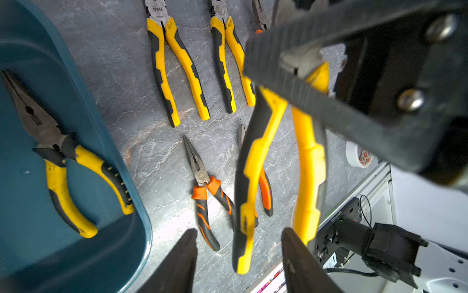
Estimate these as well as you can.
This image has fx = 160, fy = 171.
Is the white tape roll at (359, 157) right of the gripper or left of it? Right.
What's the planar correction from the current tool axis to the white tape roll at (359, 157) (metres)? Right: 0.308 m, down: 0.123 m.
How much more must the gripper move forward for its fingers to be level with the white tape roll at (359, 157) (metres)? Roughly 0.289 m.
